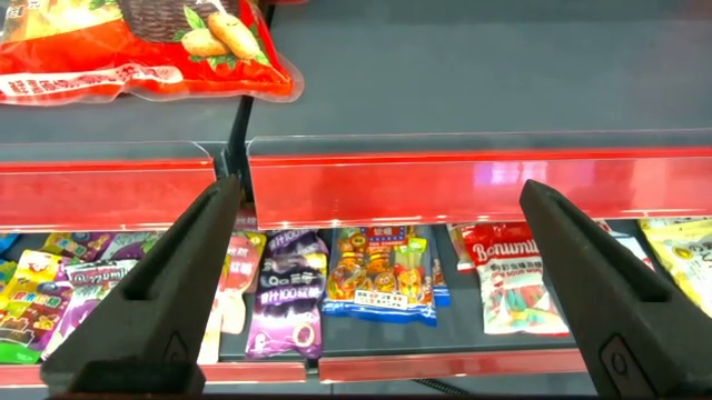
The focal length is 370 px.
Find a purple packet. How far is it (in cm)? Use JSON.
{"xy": [292, 296], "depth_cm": 50.4}
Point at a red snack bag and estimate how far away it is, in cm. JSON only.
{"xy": [134, 45], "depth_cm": 19.4}
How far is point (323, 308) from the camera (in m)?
0.481
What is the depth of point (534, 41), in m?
0.237
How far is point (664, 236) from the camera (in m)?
0.556
